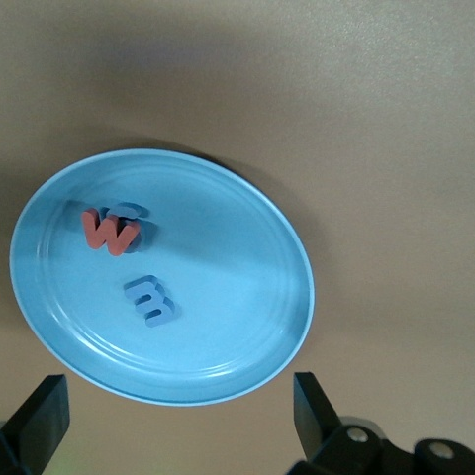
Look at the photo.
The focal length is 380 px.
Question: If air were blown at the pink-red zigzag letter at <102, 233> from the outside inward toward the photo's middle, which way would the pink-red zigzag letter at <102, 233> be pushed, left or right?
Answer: right

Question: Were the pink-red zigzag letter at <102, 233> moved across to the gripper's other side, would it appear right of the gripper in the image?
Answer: yes

